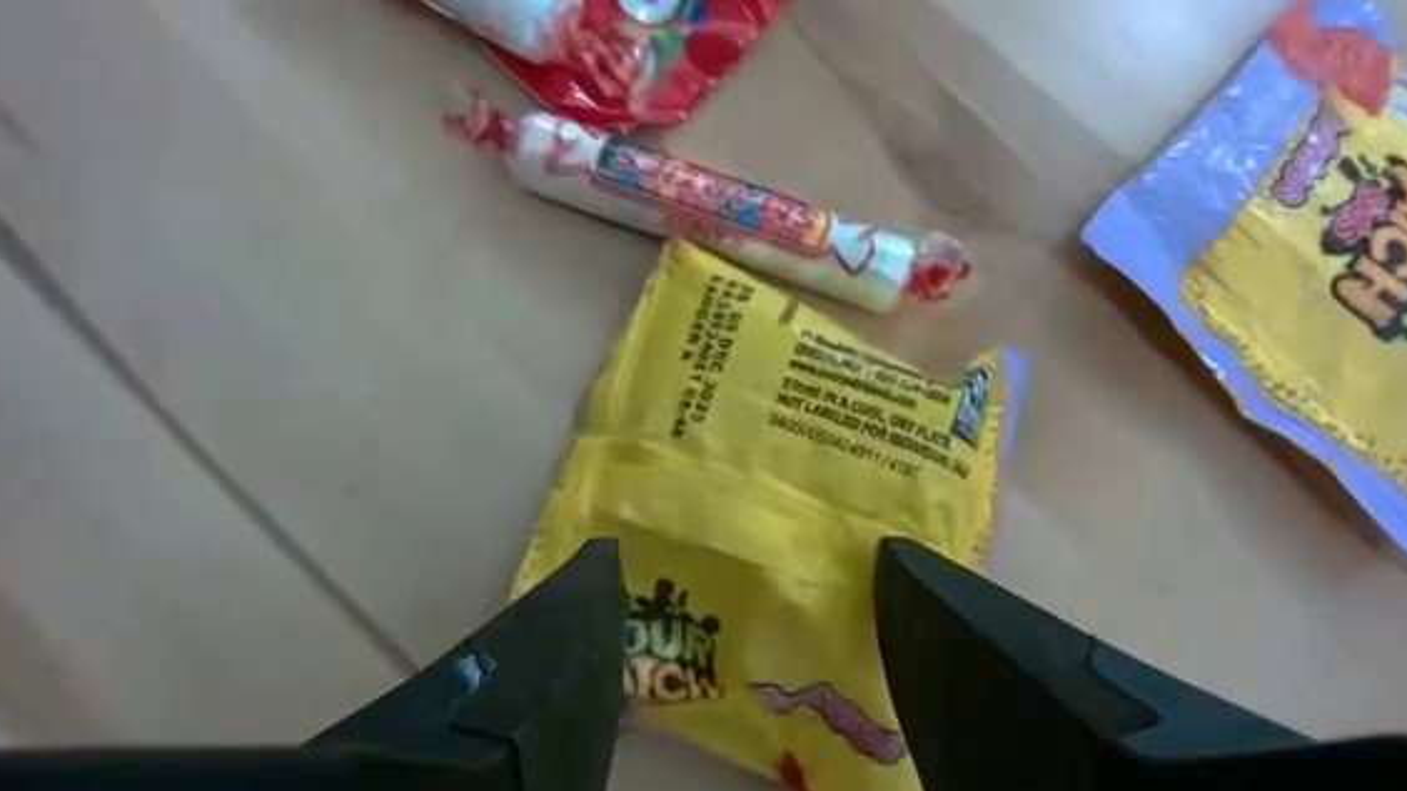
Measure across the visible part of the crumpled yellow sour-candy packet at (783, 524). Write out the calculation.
True size ≈ 6.2 cm
Edge pixels: (704, 747), (851, 335)
Size in the image = √((851 - 704)² + (747 - 335)²) = 437 px
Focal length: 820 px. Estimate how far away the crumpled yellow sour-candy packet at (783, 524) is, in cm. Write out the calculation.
Depth = focal length · true size / size in the image = 820 · 6.2 / 437 = 11.6 cm
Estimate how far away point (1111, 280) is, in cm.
13.8
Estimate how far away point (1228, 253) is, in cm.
13.1
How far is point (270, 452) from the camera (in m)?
0.122
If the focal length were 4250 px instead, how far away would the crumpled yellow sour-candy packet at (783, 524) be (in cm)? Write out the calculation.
Depth = focal length · true size / size in the image = 4250 · 6.2 / 437 = 60.3 cm
